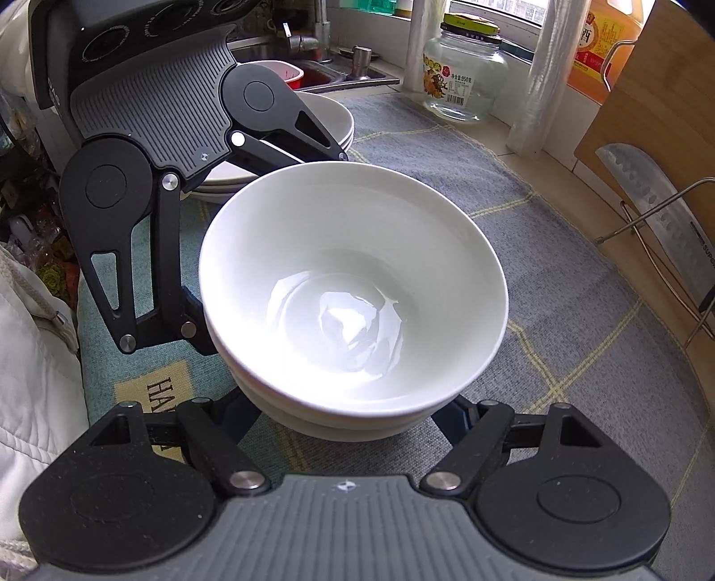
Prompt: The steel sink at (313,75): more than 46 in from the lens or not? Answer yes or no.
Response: No.

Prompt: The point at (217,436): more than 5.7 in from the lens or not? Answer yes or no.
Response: No.

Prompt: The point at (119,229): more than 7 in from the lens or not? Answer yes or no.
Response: No.

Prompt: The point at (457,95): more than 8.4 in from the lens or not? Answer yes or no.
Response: Yes.

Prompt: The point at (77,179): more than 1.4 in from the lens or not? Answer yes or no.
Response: Yes.

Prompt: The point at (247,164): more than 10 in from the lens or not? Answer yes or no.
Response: No.

